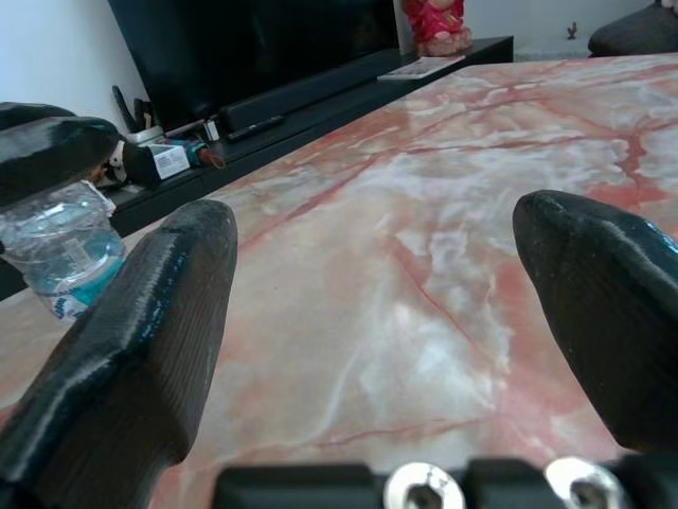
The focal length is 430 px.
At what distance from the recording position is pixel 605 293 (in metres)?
0.067

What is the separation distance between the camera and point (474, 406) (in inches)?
6.55

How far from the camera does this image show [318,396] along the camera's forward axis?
189 millimetres

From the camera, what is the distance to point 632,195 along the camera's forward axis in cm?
27.0

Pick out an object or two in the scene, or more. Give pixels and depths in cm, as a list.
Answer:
- bottle (63, 260): 22.1 cm

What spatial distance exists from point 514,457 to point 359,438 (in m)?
0.056

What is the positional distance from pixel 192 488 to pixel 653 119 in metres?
0.444

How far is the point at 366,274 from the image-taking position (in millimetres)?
262

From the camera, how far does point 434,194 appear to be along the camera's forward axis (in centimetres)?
33.8

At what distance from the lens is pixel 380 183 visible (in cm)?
38.3

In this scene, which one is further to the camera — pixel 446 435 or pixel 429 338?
pixel 429 338

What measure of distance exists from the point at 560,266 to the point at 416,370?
0.393 feet

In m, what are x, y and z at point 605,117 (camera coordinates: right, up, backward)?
(0.260, 0.122, -0.399)

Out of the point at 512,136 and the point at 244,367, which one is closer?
the point at 244,367

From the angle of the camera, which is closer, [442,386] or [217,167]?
[442,386]

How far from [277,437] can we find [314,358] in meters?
0.044

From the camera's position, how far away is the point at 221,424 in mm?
187

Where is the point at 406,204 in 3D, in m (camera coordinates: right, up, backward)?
(0.058, 0.033, -0.334)
